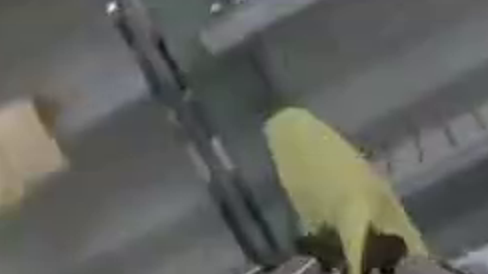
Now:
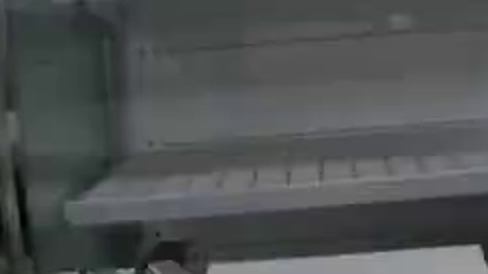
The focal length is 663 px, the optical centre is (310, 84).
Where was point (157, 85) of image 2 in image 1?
[312, 86]
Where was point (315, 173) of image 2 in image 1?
out of view
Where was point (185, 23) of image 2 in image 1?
[313, 19]
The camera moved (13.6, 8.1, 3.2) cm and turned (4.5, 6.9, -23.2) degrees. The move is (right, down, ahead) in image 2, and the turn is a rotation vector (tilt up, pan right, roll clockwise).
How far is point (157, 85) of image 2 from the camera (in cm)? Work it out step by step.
In image 1: (312, 86)
Lens distortion: small
Corrected for the turn = (312, 86) rotated by (-4.5, -6.9, 23.2) degrees = (222, 122)
Shift in x = 222 - 157 = 65 px
Pixels from centre = 222 - 310 = -88 px
Depth = (focal length × move right - pixels from centre × move ahead) / shift = (663 × 13.6 - (-88) × 3.2) / 65 = (9016.8 - (-281.6)) / 65 = 9298.4 / 65 = 143.1 cm
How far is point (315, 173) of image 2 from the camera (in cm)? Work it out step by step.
In image 1: out of view, so can't triangulate
Depth by eye ≈ 115.2 cm
